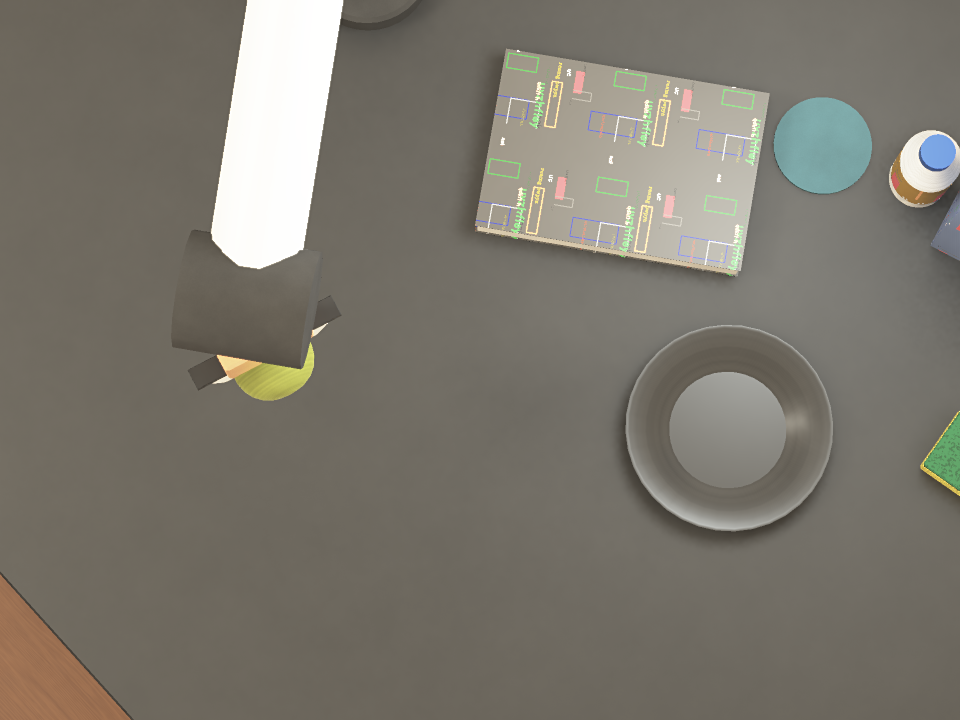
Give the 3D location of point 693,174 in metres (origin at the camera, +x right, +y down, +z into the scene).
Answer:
(0.188, -0.163, 2.740)

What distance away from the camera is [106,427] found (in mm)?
2741

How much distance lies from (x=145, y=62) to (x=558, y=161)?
0.38m

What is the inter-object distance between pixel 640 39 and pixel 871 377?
36.5cm

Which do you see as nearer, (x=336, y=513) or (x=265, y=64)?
(x=265, y=64)

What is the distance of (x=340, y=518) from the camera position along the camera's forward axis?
2.73 meters

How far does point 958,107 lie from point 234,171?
850 mm

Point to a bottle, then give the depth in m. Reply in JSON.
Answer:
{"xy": [925, 168], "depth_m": 2.667}

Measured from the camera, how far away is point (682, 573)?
8.939 feet

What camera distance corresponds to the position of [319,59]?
2.18 m

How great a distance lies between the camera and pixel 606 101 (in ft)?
9.02

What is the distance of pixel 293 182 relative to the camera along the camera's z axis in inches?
85.97

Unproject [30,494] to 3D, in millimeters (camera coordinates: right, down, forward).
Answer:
(-394, 118, 2733)

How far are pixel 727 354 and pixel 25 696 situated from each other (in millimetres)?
1178

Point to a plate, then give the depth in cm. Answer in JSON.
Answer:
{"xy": [729, 428], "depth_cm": 273.8}

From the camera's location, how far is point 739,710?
2709mm

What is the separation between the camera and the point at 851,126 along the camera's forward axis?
2.77 meters
